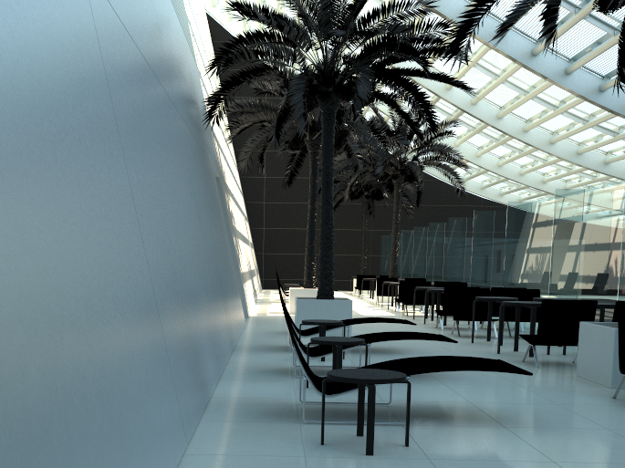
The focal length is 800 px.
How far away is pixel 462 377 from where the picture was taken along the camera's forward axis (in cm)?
919

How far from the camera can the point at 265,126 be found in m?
20.4

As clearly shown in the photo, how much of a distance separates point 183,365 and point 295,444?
1.12 m

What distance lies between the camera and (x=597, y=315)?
13.5 metres

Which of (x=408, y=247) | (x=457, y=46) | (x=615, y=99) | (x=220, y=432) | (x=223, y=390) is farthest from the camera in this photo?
(x=408, y=247)

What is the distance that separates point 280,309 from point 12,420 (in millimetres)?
19959

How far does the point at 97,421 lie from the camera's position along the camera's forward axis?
312 cm

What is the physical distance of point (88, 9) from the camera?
527 cm

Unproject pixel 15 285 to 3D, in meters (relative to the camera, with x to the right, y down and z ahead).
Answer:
(-0.96, 0.16, 2.53)

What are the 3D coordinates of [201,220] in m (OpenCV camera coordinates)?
(-1.47, -0.17, 10.61)

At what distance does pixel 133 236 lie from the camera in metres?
5.02

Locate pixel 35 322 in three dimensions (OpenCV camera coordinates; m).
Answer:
(-0.94, 0.29, 2.64)

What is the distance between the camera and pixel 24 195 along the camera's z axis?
9.41 feet

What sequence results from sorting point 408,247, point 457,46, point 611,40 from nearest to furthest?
point 457,46 → point 611,40 → point 408,247

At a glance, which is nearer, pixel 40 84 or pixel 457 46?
pixel 40 84

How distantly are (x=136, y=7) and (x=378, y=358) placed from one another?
17.9ft

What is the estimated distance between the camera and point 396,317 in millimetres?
19986

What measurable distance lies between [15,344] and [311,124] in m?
18.6

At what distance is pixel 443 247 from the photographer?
2576cm

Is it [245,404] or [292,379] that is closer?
[245,404]

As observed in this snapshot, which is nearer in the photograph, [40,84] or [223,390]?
[40,84]

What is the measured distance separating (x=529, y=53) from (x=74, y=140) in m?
18.8

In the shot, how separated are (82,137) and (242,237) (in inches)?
836
